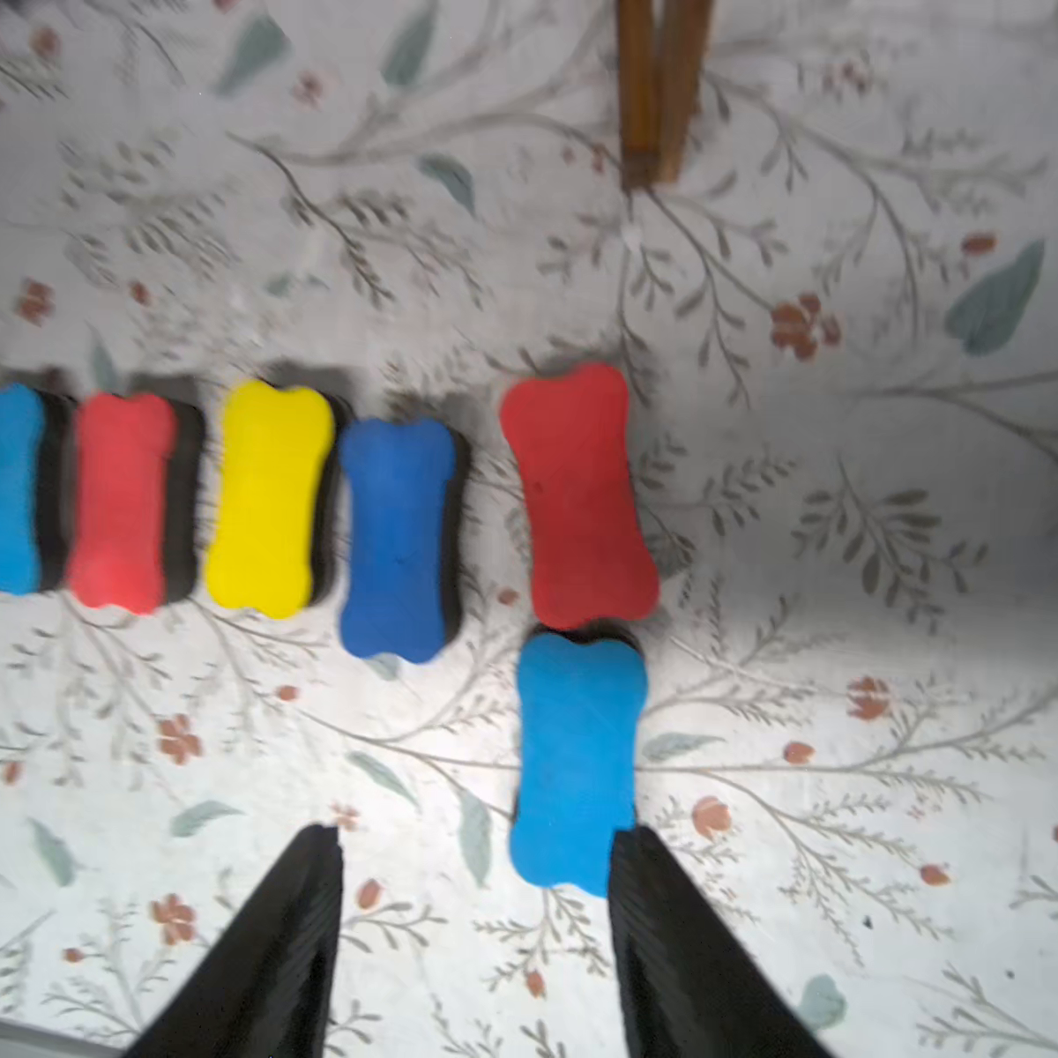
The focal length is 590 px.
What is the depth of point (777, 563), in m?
0.18
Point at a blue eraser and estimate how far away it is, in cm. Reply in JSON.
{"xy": [580, 681], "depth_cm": 17.6}
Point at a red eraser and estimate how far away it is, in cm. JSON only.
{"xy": [562, 416], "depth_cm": 17.4}
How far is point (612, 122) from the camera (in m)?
0.19
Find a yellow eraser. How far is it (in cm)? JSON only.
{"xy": [280, 424], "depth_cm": 19.3}
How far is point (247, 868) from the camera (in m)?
0.22
